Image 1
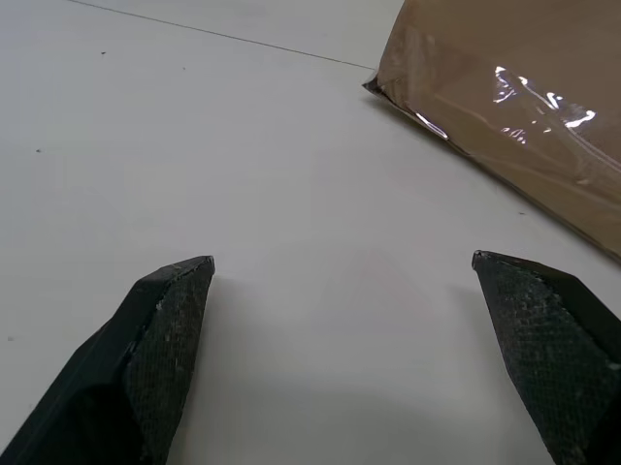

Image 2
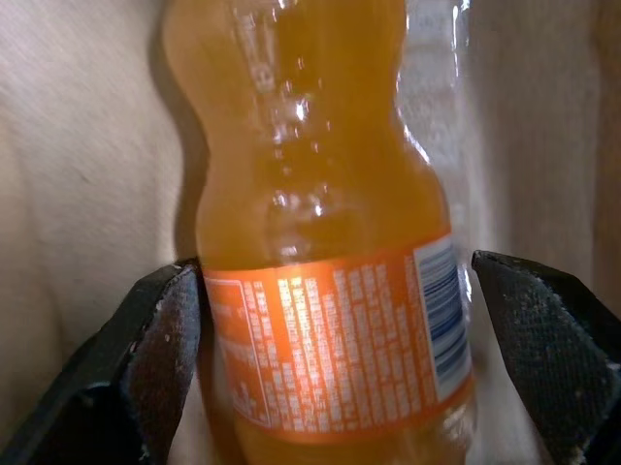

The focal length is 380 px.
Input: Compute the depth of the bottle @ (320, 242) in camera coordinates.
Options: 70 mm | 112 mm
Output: 70 mm
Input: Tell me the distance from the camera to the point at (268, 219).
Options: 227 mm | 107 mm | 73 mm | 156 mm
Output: 73 mm
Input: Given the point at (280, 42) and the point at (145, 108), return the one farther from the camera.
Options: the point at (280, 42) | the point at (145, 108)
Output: the point at (145, 108)
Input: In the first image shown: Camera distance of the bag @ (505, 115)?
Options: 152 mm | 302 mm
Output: 152 mm
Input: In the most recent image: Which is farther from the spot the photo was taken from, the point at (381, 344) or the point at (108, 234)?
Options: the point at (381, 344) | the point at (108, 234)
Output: the point at (108, 234)
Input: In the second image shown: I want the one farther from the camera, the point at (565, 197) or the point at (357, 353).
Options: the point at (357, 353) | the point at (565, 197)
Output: the point at (565, 197)
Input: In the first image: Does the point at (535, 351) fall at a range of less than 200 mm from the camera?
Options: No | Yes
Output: Yes
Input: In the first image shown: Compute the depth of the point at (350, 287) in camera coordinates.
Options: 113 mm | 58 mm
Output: 113 mm
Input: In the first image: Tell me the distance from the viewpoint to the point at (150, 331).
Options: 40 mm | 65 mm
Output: 65 mm
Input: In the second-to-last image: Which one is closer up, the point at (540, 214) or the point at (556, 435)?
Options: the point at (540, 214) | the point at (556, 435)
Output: the point at (556, 435)
